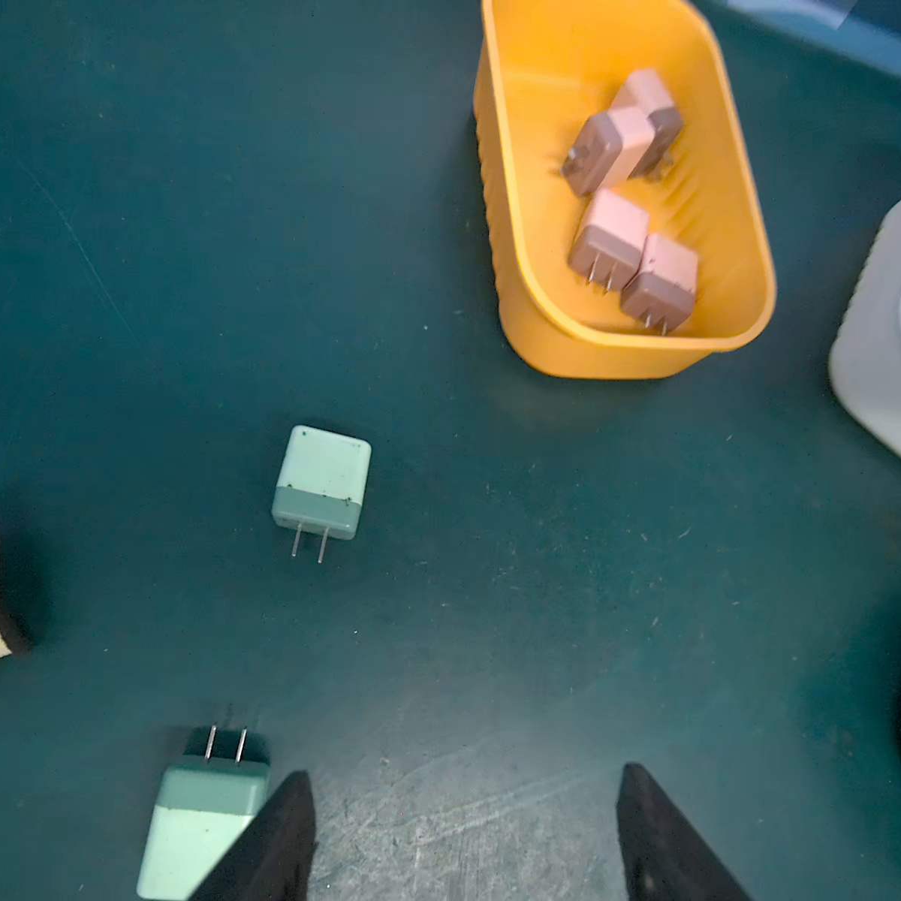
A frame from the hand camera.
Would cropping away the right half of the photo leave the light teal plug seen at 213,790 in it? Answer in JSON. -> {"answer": "yes"}
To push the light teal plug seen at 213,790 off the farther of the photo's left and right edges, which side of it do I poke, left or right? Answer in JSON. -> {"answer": "left"}
